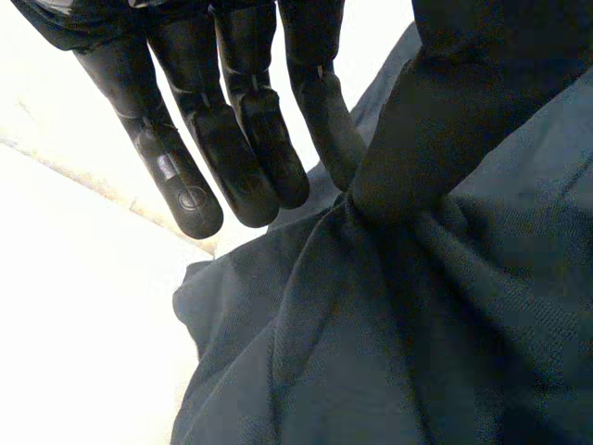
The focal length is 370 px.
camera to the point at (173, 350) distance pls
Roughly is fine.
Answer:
45 centimeters
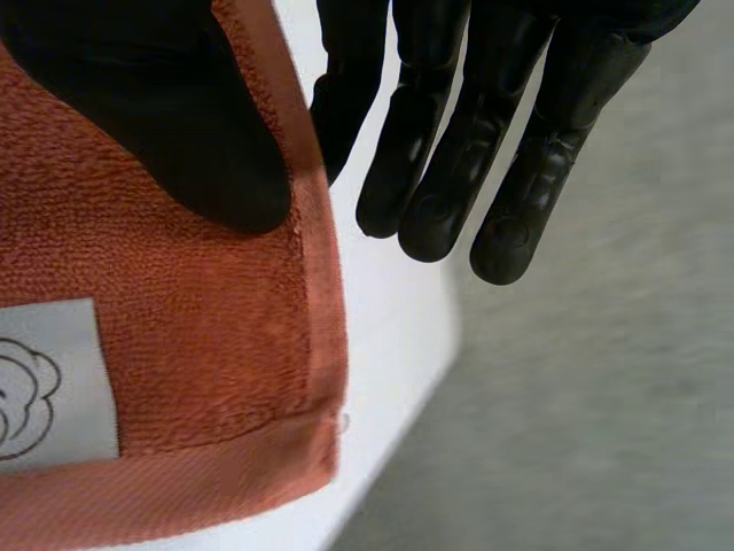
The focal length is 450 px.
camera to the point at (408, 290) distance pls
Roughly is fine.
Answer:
50 centimeters
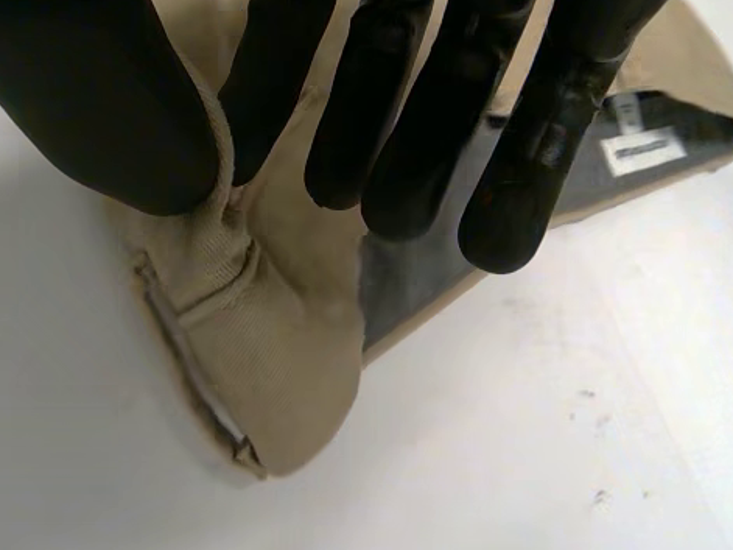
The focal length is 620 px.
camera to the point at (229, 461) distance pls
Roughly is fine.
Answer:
15 centimeters
